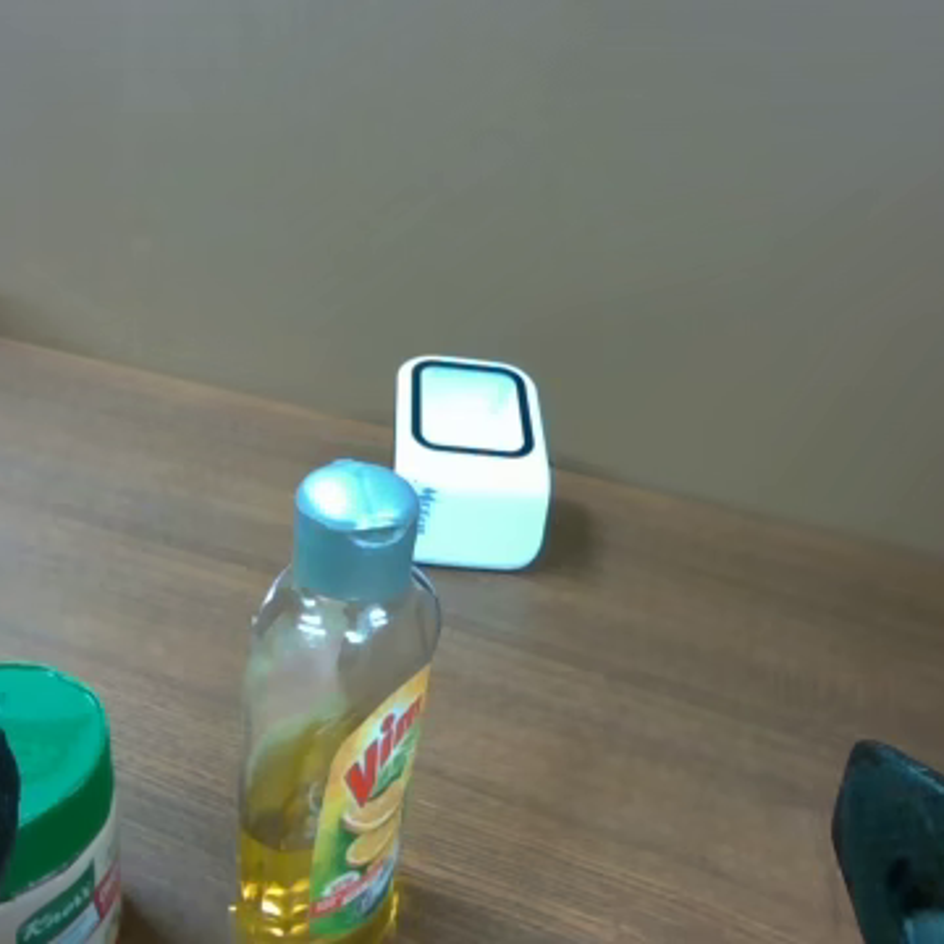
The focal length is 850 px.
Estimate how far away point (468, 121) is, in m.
0.558
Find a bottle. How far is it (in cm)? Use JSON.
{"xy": [350, 612], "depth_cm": 20.9}
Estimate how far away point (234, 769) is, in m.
0.336
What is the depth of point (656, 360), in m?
0.585
